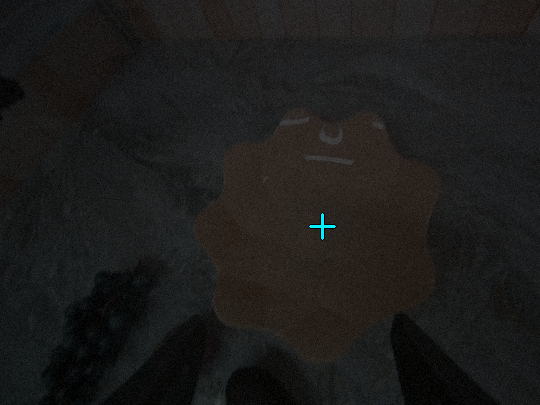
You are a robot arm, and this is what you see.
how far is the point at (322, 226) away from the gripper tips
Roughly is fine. 195 mm
